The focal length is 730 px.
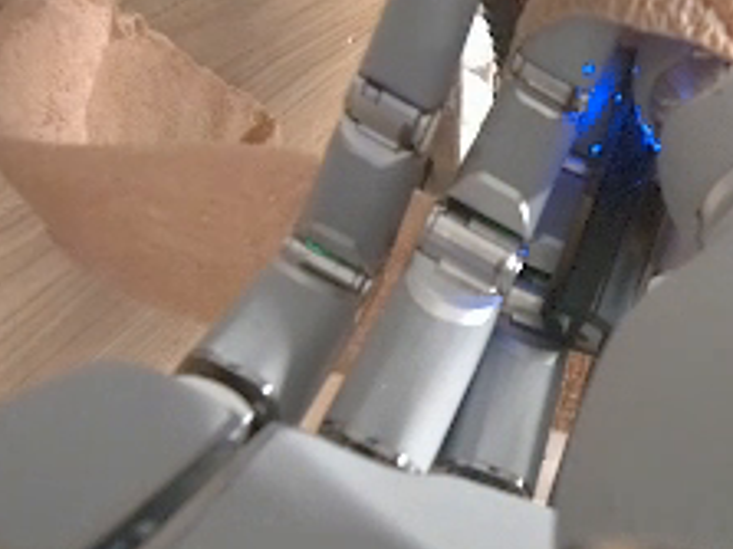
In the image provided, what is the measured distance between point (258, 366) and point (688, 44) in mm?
75

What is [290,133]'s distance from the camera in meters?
0.489

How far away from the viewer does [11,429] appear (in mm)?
76

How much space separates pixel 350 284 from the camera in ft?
0.386

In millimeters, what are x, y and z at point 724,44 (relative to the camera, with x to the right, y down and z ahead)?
(52, -31, 98)

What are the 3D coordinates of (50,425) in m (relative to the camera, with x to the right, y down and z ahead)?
(-0.028, 0.013, 0.077)

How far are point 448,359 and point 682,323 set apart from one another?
0.048 m

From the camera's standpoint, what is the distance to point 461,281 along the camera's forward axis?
0.109m

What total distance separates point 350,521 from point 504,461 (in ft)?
0.162

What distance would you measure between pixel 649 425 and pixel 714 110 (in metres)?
0.048

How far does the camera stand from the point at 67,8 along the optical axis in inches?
11.66

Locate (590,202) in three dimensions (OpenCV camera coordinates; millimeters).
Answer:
(40, -12, 125)

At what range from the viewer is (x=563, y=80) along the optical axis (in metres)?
0.109

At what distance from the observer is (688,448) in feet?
0.185

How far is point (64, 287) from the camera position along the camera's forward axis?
355 mm

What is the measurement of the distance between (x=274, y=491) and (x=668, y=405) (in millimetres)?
37

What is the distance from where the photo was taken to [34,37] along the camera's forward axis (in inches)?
11.29

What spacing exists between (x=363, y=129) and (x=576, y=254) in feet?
0.133
